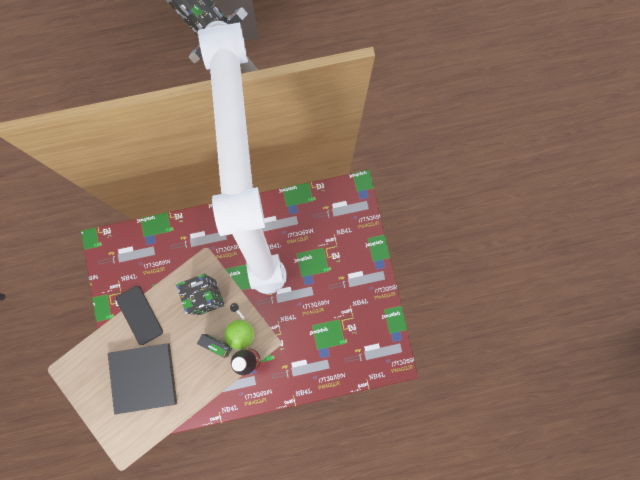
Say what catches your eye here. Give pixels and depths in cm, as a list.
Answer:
- bottle (245, 361): 144.3 cm

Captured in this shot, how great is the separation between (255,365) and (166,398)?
0.889 feet

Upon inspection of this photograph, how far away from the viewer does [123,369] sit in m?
1.626

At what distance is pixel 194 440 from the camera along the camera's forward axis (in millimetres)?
2479

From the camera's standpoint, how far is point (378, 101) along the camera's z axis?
8.805 ft

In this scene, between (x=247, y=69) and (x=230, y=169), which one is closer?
(x=230, y=169)

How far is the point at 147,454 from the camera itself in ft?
8.102

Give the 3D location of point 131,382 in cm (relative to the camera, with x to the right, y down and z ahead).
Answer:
(-47.5, 35.9, 162.1)

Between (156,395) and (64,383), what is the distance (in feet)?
0.809

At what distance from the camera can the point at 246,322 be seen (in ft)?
5.355

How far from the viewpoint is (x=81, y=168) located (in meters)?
1.661

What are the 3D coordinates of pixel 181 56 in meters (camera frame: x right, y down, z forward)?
(-0.583, -0.772, 2.704)

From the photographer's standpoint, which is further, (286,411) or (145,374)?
(286,411)

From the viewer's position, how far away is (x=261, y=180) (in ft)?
7.157

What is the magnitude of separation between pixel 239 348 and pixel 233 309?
0.366 ft

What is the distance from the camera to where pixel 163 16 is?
2.730 meters

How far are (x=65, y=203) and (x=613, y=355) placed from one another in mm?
2276

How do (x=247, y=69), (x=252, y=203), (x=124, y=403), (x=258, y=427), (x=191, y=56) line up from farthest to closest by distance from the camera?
(x=258, y=427)
(x=124, y=403)
(x=247, y=69)
(x=191, y=56)
(x=252, y=203)
